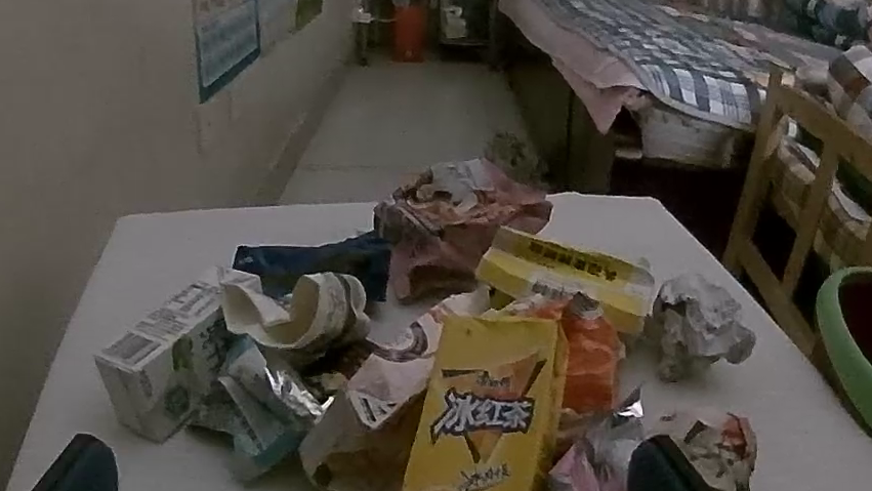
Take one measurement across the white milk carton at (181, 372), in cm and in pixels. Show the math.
True size ≈ 6.2 cm
Edges: (143, 317), (204, 404)
Size in pixels = √((204 − 143)² + (404 − 317)²) = 106 px
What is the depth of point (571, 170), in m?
1.39
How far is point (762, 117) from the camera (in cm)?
94.2
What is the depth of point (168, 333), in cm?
34.0
